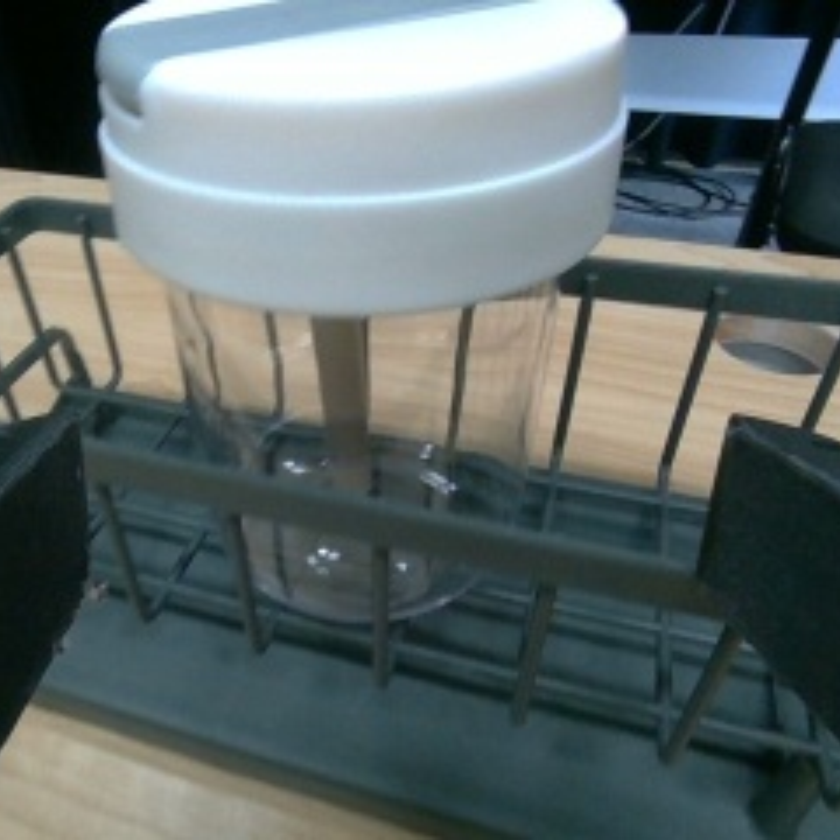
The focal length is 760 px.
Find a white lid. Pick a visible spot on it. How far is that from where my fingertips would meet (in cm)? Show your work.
Where the fingertips would meet: pixel (376, 478), depth ≈ 11.2 cm
White lid: pixel (362, 148), depth ≈ 9.1 cm
Ahead = object depth - fingertip depth = 9.1 - 11.2 = -2.1 cm
Right of the fingertips ≈ -0.3 cm
Down from the fingertips ≈ -4.1 cm
Distance = sqrt(ahead^2 + right^2 + down^2) = sqrt((-2.1)^2 + (-0.3)^2 + (-4.1)^2) = 4.6 cm
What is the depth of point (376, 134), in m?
0.091
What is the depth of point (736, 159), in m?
1.979
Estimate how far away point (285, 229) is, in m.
0.097
